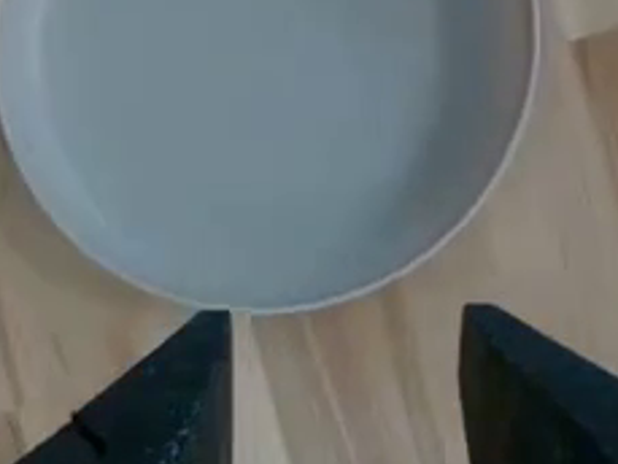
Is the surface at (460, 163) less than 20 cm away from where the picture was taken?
nope
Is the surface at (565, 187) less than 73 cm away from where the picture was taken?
yep
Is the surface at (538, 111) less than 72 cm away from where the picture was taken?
yep
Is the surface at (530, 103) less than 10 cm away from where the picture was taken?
nope
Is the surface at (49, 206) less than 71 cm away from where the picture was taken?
yep
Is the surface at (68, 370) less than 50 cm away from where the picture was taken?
yep
